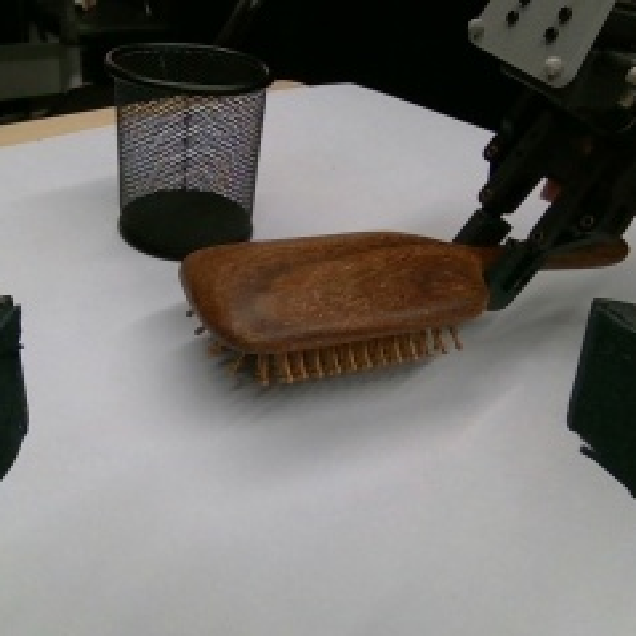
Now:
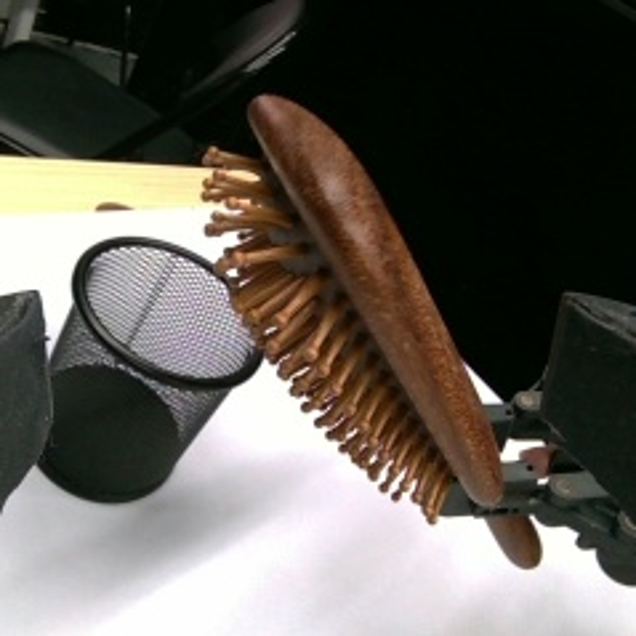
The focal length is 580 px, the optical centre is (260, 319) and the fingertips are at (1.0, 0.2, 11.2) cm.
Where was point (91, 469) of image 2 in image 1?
[176, 237]
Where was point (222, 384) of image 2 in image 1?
[253, 87]
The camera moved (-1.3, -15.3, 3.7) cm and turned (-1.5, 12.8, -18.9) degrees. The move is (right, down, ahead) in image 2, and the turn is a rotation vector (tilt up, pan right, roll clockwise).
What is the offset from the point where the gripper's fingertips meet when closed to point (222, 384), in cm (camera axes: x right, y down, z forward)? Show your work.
Same point in image 1: (253, 87)
Lens distortion: small
Corrected for the turn = (253, 87) rotated by (1.5, -12.8, 18.9) degrees = (204, 55)
Disparity in y = 55 − 384 = -329 px
Pixels from centre = 55 − 319 = -264 px
Depth = (focal length × move down − pixels from centre × move ahead) / disparity = (580 × (-15.3) − (-264) × 3.7) / (-329) = (-8874 − (-976.8)) / (-329) = -7897.2 / (-329) = 24.0 cm
Right of the camera = (x − centre x) × depth / focal length = (222 − 260) × 24.0 / 580 = -1.6 cm
Down from the camera = (y − centre y) × depth / focal length = (384 − 319) × 24.0 / 580 = 2.7 cm
Offset = (right, down, depth) − fingertips = (-1.6, 2.7, 24.0) − (1.0, 0.2, 11.2) = (-2.6, 2.5, 12.8) cm
Between the fingers? no
